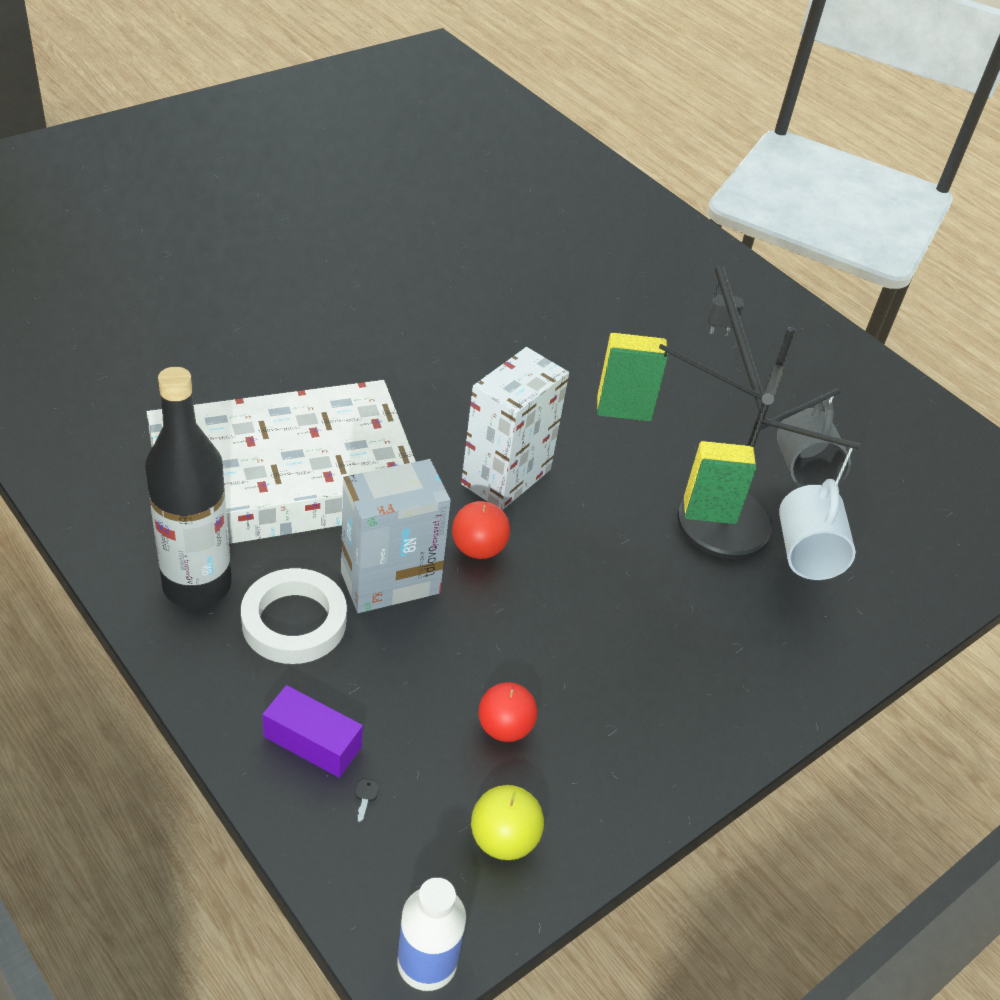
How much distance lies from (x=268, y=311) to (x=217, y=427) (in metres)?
0.302

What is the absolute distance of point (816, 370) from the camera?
1766mm

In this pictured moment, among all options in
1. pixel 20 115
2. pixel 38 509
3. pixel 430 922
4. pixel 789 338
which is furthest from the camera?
pixel 20 115

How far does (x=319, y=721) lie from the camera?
123.1 cm

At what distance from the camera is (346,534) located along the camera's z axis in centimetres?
134.8

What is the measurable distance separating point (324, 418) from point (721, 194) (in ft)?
4.581

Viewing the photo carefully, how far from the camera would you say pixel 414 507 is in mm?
1287

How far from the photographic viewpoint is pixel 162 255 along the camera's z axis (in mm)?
1791

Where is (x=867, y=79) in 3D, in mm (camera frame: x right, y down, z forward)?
(1202, -1375, 4059)

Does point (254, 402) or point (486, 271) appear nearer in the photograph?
point (254, 402)

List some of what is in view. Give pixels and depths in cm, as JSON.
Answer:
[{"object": "key", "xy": [366, 795], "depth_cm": 122.0}, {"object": "sponge", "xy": [631, 377], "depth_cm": 136.9}]

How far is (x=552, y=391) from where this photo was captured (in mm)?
1443

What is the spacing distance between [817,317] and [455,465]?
65.0cm

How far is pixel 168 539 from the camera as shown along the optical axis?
1284mm

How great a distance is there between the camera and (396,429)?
151.3 cm

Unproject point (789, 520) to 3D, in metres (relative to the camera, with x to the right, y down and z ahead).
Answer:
(0.334, 0.024, 1.432)

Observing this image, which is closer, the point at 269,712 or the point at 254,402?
the point at 269,712

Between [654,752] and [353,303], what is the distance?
80.4cm
